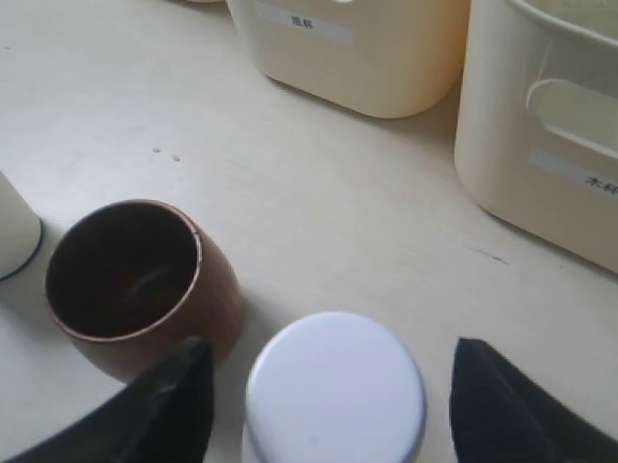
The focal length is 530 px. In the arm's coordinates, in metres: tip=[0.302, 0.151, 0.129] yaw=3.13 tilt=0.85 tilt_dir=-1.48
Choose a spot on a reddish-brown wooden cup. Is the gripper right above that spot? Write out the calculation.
Reddish-brown wooden cup: pixel (129, 283)
Going straight down, the gripper lands at: (335, 374)
Error right in the image ≈ -0.114 m
Error up in the image ≈ 0.073 m
Image right, in the arm's axes = (cos(yaw), sin(yaw)) = (cos(3.13), sin(3.13)) = (-1.000, 0.012)
Image up, in the arm's axes = (-sin(yaw), cos(yaw)) = (-0.012, -1.000)
Move = error right × image right + error up × image up = -0.114 × (-1.000, 0.012) + 0.073 × (-0.012, -1.000) = (0.113, -0.074) m
Goal = tip + move = (0.302, 0.151) + (0.113, -0.074) = (0.415, 0.077) m
Length of the move = √(0.113² + (-0.074)²) = 0.135 m
Lined up (within 0.02 m)? 0.135 ≥ 0.02, so no
